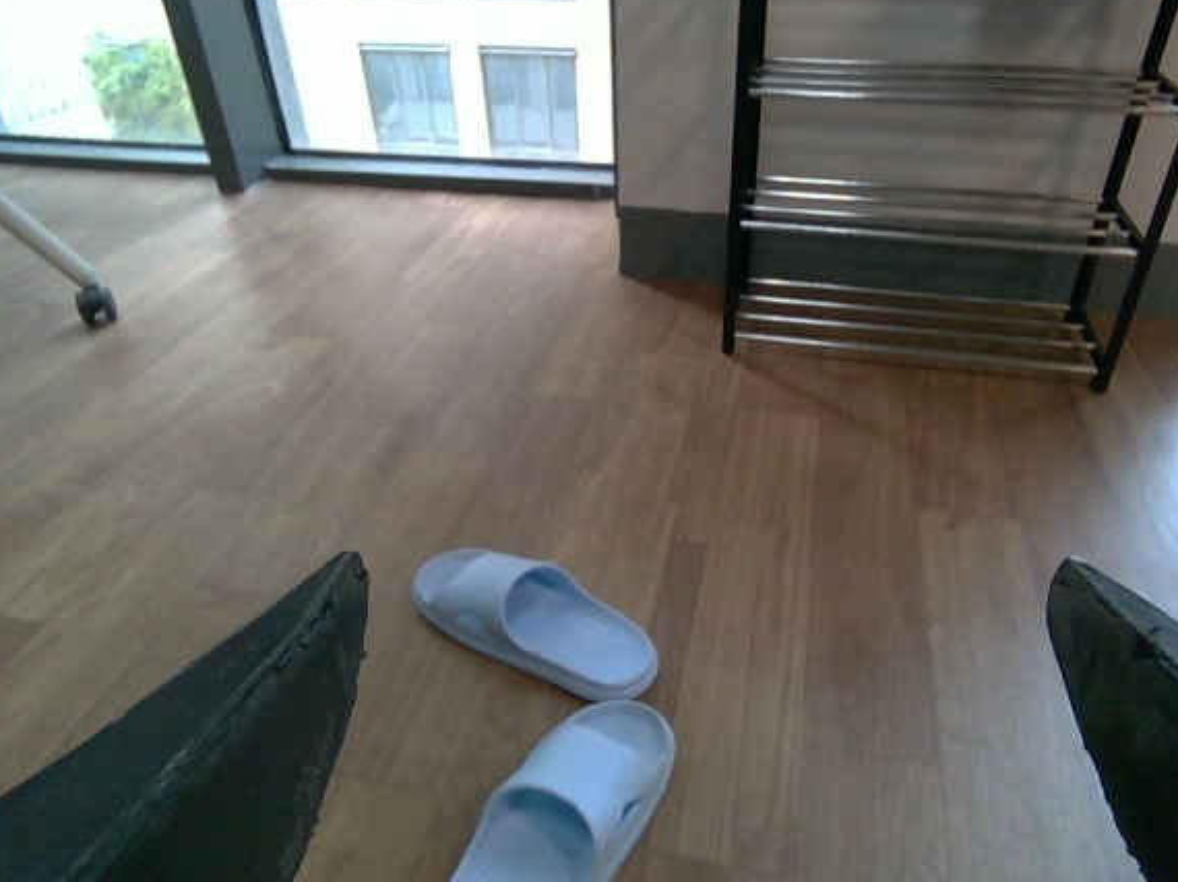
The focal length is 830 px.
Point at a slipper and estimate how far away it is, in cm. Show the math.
Position in the image: (534, 622)
Edge pixels: (517, 667), (561, 569)
Size in pixels = sqrt((561 - 517)^2 + (667 - 569)^2) = 107 px
Actual size: about 9.3 cm
Distance from the camera = focal length * actual size / size in pixels = 830 * 9.3 / 107 = 72.1 cm
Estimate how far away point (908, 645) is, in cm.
72.1
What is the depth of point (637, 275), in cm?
135.5
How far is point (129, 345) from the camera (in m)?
1.12
